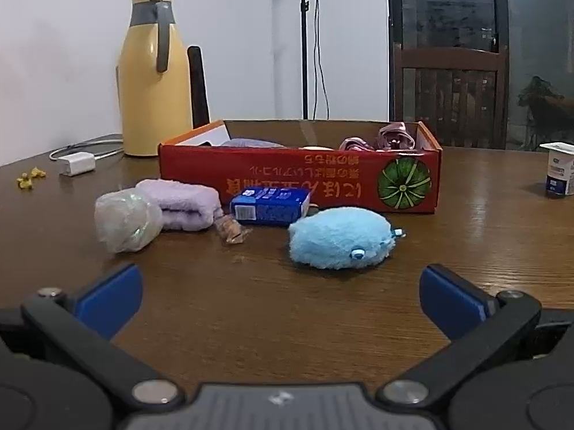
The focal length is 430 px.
Q: How far apart, point to point, are the red box near [378, 181] and the blue plush toy near [336, 237]?
A: Best guess: 14.2cm.
Q: Who's farther from the camera here, the yellow jug or the blue plush toy?
A: Probably the yellow jug.
Q: what is distance of the red box to the camera
A: Depth: 45.2cm.
